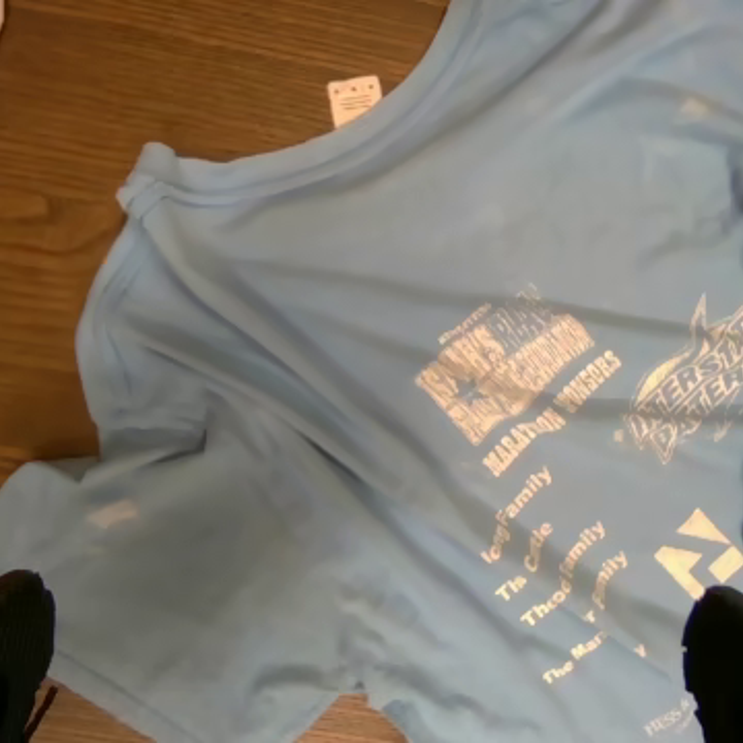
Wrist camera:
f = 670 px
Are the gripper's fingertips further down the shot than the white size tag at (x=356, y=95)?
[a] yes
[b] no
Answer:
a
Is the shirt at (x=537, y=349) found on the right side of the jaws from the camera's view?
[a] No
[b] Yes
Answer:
b
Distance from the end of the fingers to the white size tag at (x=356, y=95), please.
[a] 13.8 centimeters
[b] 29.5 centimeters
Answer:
b
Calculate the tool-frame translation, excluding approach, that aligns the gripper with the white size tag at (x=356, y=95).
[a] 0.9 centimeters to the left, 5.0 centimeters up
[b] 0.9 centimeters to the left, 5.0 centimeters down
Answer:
a
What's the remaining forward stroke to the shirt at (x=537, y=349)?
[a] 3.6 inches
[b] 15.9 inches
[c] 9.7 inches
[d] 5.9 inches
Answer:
c
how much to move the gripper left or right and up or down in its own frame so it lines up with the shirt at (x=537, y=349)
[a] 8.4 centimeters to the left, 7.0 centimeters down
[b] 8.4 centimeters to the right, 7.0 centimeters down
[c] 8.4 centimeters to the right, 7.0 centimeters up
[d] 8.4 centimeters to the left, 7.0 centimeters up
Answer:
b
